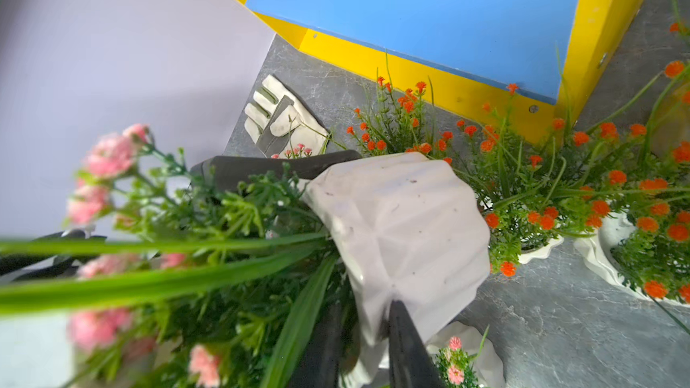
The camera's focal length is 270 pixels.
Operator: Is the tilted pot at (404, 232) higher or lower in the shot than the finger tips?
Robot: Higher.
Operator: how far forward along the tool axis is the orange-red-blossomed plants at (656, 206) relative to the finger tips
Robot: 6.6 centimeters.
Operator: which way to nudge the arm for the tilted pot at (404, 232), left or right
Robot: Right.
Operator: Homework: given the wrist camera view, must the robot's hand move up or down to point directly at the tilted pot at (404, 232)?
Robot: Up.
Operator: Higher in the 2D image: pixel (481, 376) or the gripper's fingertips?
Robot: The gripper's fingertips.
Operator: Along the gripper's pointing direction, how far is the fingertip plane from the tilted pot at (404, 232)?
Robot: 1.6 centimeters.
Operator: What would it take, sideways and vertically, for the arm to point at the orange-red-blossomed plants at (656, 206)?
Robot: Right 16.7 centimeters, then up 0.0 centimeters.
